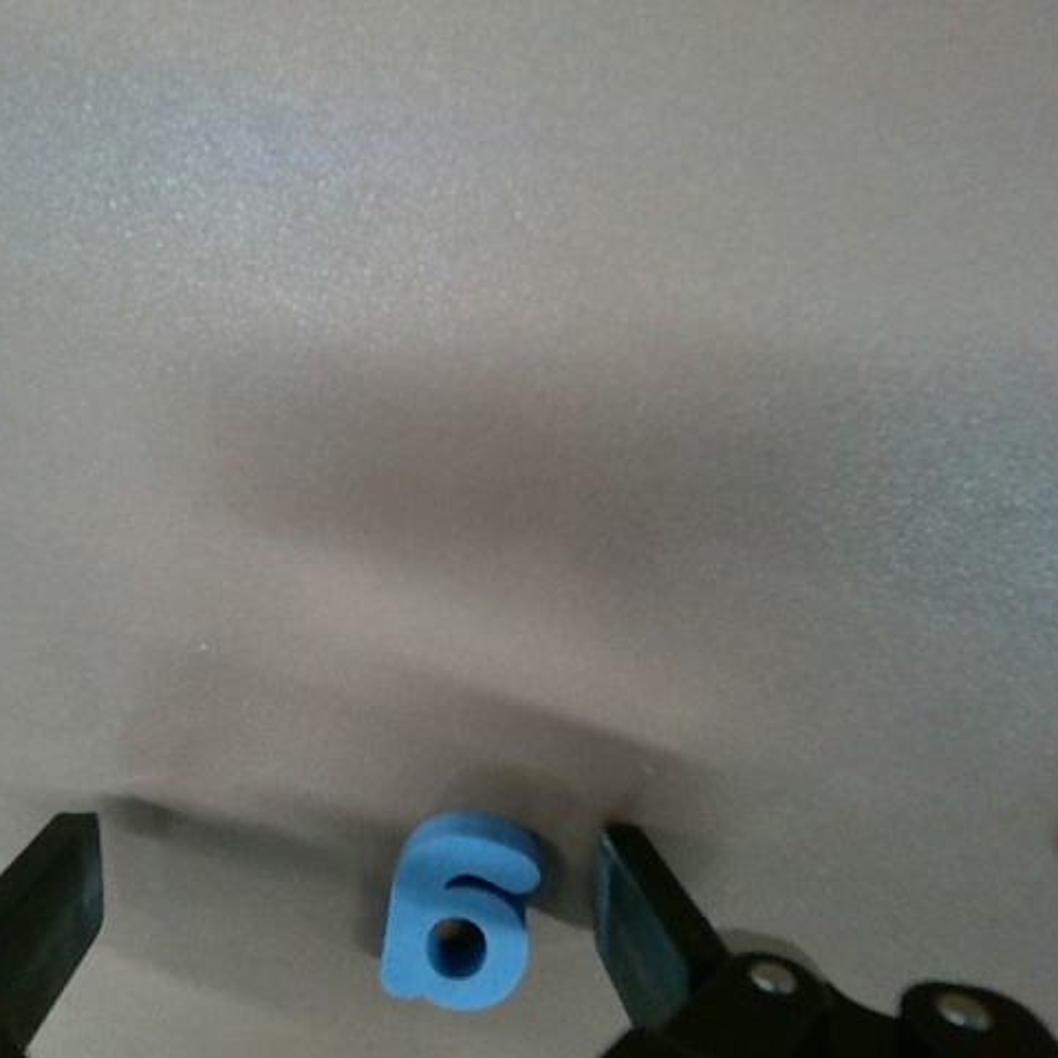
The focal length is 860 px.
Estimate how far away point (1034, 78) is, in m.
0.109
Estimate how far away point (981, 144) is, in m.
0.111
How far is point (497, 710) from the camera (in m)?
0.137
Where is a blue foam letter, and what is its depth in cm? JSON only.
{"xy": [470, 865], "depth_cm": 13.7}
